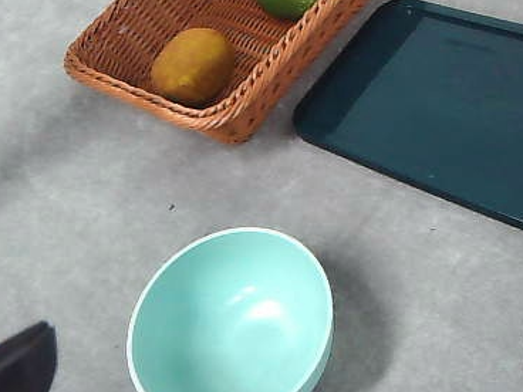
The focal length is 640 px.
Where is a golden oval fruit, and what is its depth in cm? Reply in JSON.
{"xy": [195, 64], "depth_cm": 49.9}
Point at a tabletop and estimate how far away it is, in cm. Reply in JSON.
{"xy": [39, 173], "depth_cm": 54.8}
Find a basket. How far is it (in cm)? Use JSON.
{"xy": [238, 4], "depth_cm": 59.3}
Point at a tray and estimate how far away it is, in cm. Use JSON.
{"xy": [515, 125], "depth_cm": 44.1}
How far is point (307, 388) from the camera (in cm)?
33.5
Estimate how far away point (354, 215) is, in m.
0.44
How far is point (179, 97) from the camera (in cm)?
51.0
